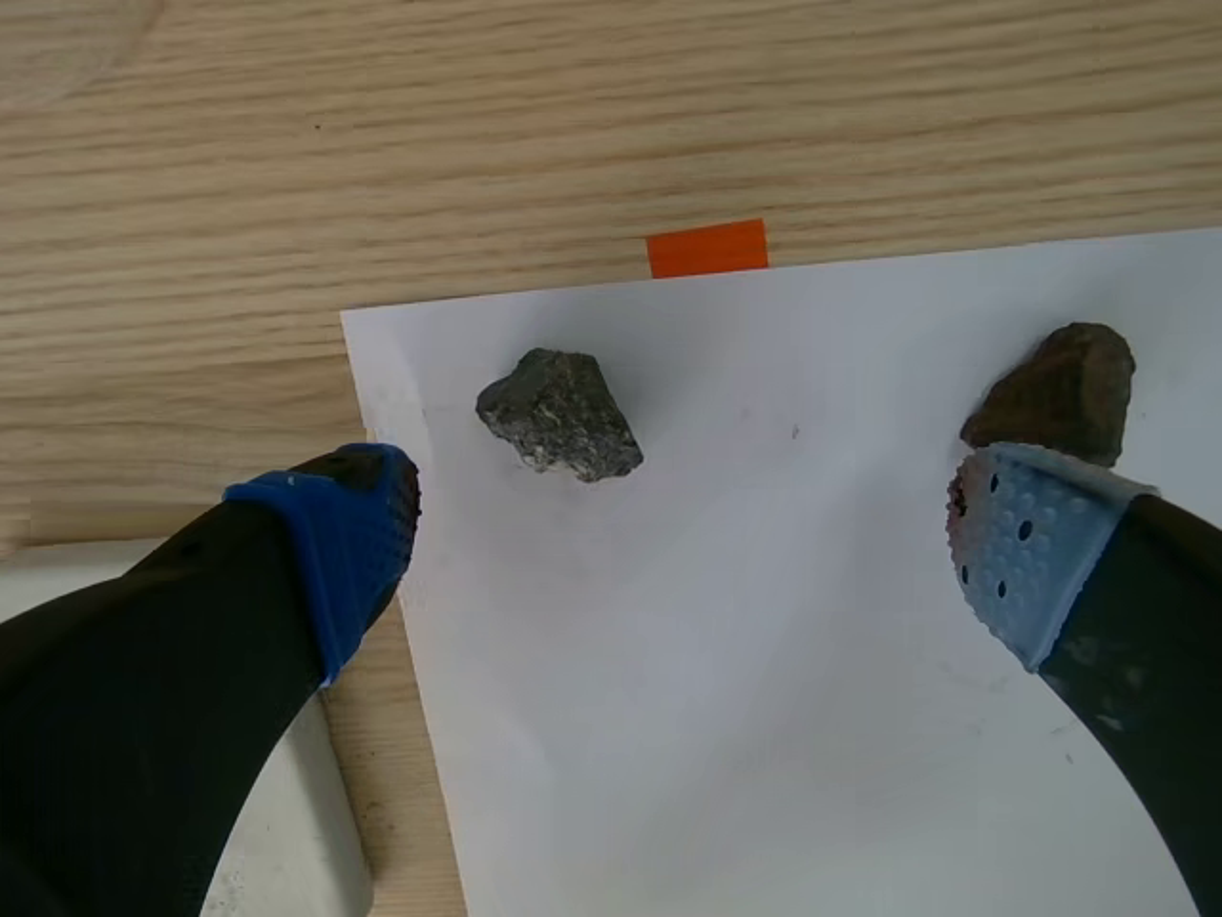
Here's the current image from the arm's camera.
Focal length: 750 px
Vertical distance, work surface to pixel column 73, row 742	3.5 inches
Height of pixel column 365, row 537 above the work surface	1.7 inches
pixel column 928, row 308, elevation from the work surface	0.0 inches
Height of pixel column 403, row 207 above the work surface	0.0 inches
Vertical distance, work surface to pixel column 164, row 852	3.3 inches
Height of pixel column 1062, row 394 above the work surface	0.6 inches
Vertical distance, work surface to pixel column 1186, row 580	2.6 inches
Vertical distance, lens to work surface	5.3 inches
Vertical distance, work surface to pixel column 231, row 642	2.7 inches
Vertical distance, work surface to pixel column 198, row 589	2.8 inches
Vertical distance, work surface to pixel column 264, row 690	2.6 inches
